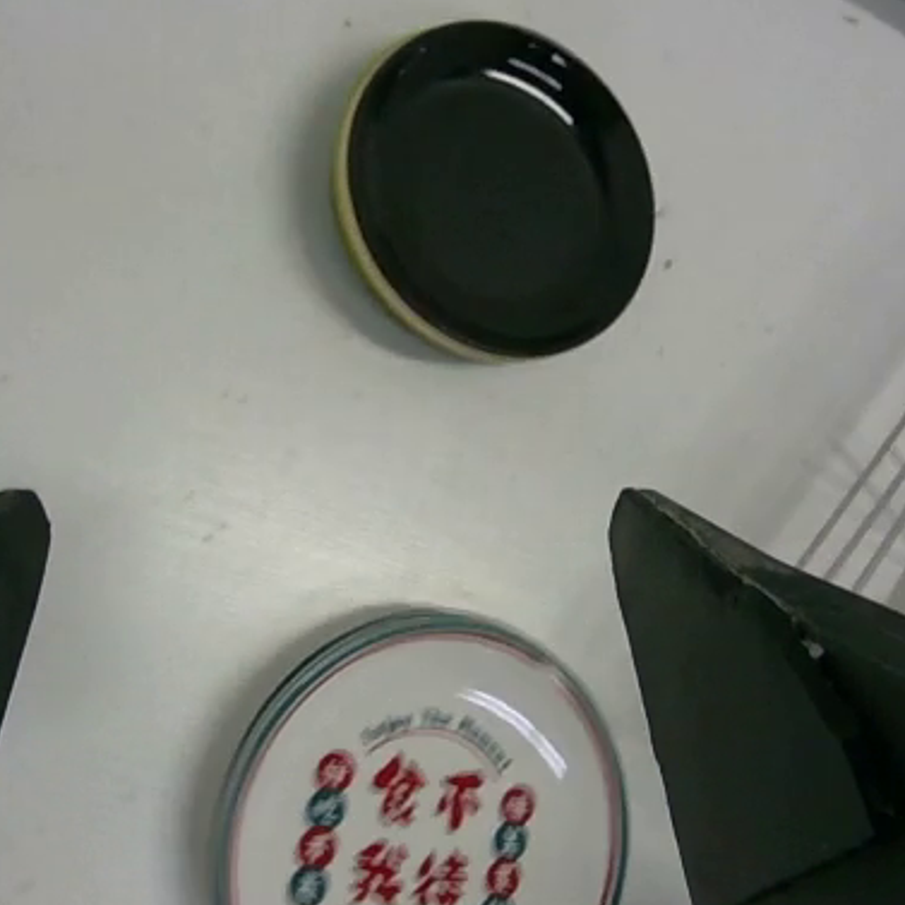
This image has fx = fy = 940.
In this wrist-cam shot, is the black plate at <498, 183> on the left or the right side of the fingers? right
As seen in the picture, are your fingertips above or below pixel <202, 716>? above
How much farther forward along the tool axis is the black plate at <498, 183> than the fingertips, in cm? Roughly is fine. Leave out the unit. 26
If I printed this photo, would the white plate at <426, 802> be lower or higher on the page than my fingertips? lower
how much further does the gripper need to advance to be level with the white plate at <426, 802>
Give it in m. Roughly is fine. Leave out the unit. 0.03
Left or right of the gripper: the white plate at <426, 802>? right
